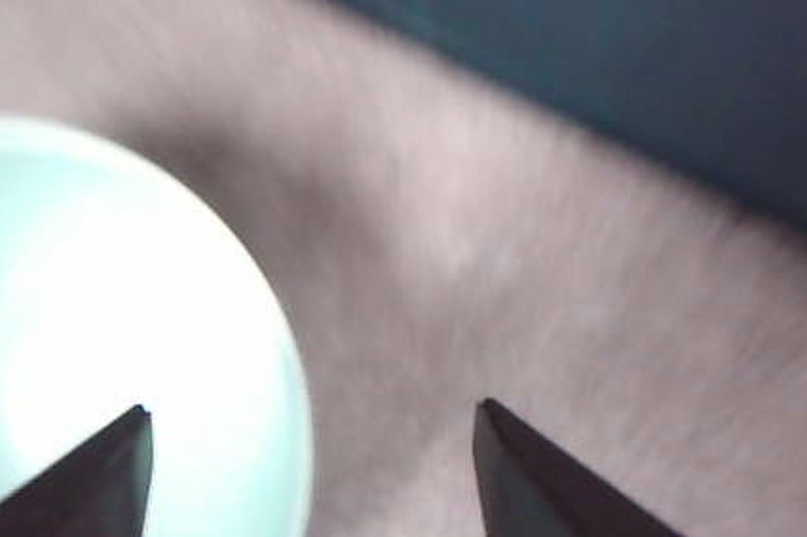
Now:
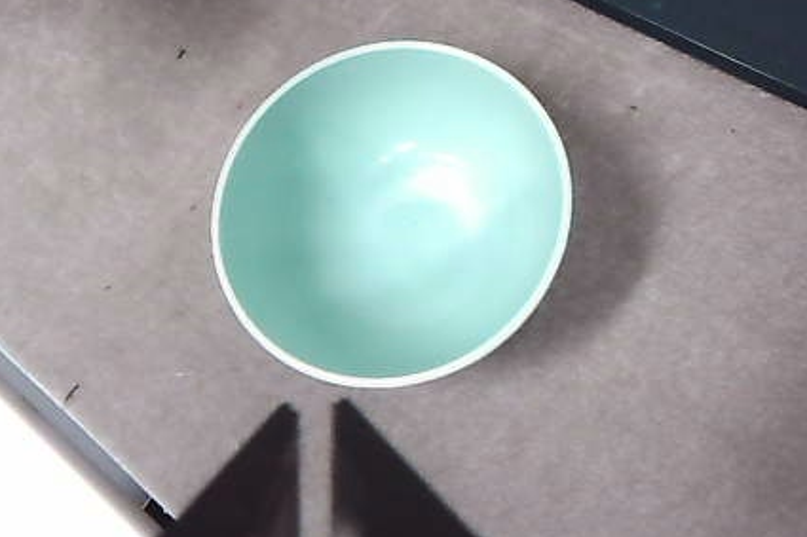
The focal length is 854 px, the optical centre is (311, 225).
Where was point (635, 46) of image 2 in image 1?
[394, 64]
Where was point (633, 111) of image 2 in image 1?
[398, 170]
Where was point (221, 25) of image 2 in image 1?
out of view
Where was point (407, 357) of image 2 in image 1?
out of view
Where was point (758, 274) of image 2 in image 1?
[591, 425]
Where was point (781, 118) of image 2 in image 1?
[607, 176]
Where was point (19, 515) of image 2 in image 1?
out of view
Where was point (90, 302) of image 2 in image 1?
out of view
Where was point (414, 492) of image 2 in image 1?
on the gripper
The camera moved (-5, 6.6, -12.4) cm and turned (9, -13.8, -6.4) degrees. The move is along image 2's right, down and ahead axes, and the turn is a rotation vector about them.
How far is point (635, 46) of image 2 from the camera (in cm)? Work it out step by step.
In image 1: (394, 64)
Lens distortion: small
Without the rotation = (394, 64) rotated by (-9, 13.8, 6.4) degrees = (619, 218)
Parallax in y = 218 - 46 = 172 px
Pixels from centre = 218 - 225 = -7 px
Depth = (focal length * move down - pixels from centre * move ahead) / parallax = (854 * 6.6 - (-7) * (-12.4)) / 172 = (5636.4 - 86.8) / 172 = 5549.6 / 172 = 32.3 cm
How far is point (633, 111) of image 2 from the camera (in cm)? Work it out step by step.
In image 1: (398, 170)
Lens distortion: small
Without the rotation = (398, 170) rotated by (-9, 13.8, 6.4) degrees = (614, 328)
Parallax in y = 328 - 111 = 217 px
Pixels from centre = 328 - 225 = 103 px
Depth = (focal length * move down - pixels from centre * move ahead) / parallax = (854 * 6.6 - 103 * (-12.4)) / 217 = (5636.4 - (-1277.2)) / 217 = 6913.6 / 217 = 31.9 cm
